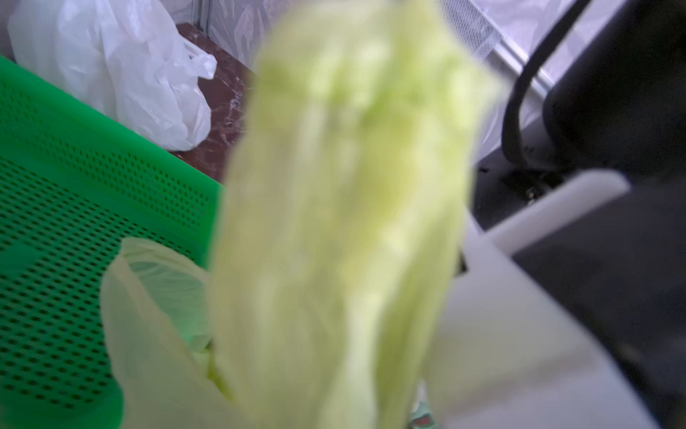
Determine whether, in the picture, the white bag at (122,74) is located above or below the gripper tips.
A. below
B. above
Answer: B. above
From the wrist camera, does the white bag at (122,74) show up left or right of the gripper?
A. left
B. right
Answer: A. left
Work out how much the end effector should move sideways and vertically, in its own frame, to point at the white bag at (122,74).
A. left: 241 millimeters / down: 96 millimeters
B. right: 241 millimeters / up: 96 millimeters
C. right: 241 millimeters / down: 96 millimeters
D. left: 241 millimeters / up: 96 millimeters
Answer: D. left: 241 millimeters / up: 96 millimeters
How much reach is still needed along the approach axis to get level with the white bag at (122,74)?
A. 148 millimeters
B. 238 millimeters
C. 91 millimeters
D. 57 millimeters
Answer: B. 238 millimeters
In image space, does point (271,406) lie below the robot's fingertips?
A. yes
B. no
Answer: A. yes
